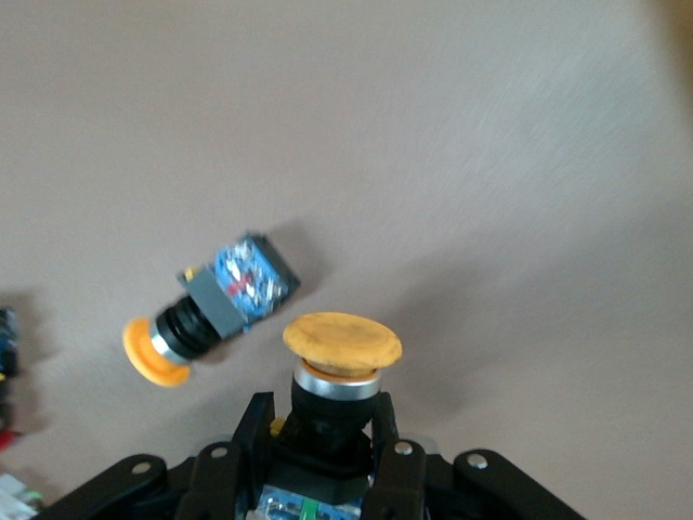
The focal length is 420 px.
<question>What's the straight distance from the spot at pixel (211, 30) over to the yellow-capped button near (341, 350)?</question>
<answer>The yellow-capped button near (341, 350) lies at a distance from the spot at pixel (211, 30) of about 0.179 m.</answer>
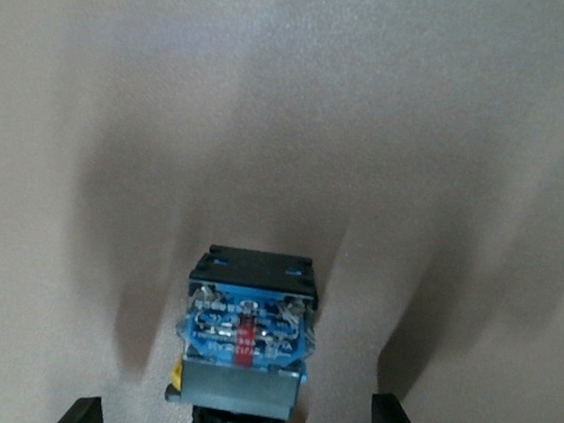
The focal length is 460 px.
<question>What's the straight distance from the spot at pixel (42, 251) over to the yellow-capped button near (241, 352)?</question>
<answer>The yellow-capped button near (241, 352) lies at a distance from the spot at pixel (42, 251) of about 0.079 m.</answer>
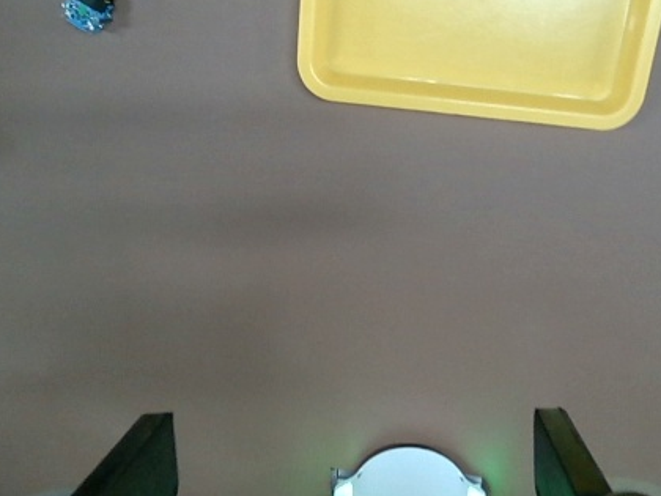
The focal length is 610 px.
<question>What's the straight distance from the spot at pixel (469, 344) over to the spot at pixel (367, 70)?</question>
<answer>The spot at pixel (367, 70) lies at a distance from the spot at pixel (469, 344) of about 0.326 m.</answer>
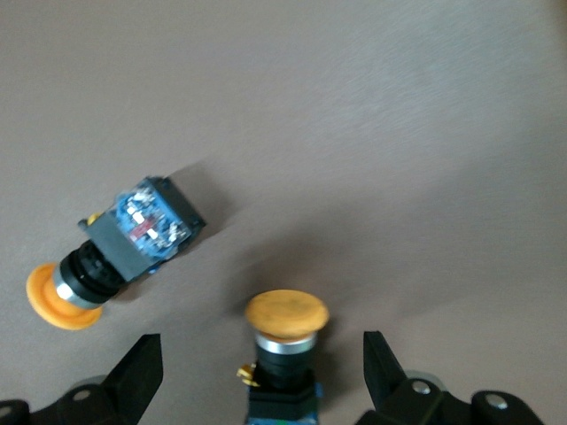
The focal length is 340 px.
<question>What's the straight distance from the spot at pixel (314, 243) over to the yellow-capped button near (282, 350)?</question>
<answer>The yellow-capped button near (282, 350) lies at a distance from the spot at pixel (314, 243) of about 0.055 m.</answer>
